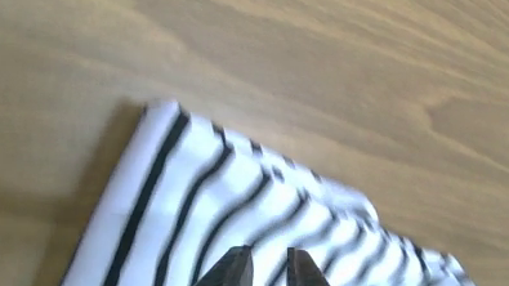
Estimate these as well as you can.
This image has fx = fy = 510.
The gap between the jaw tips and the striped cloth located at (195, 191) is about 5.4 cm.
